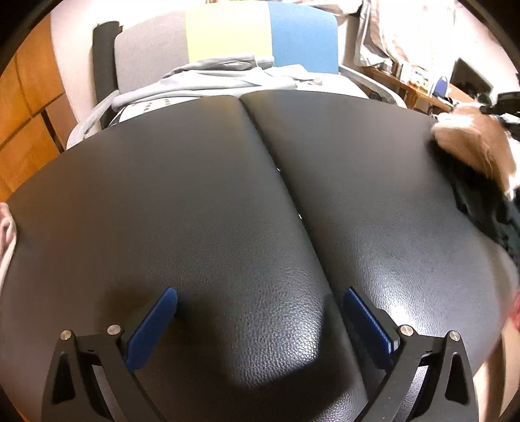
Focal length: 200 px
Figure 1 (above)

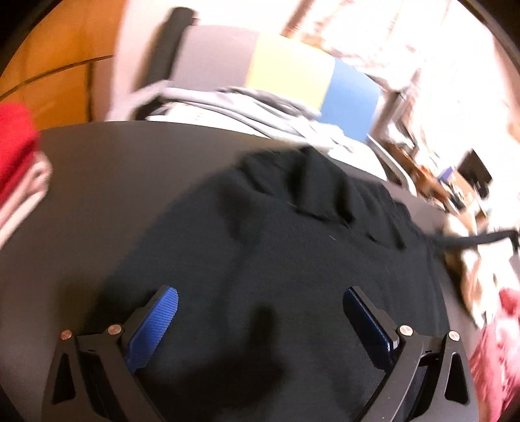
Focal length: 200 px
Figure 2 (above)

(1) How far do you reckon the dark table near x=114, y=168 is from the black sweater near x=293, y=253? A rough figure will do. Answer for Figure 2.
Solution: 28cm
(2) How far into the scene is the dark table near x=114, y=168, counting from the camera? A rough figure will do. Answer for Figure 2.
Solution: 23cm
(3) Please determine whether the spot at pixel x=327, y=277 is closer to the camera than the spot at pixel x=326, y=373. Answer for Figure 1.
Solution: no
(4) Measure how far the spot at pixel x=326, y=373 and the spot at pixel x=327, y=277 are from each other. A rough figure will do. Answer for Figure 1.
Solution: 6cm
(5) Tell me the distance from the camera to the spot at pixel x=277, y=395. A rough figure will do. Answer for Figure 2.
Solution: 11cm
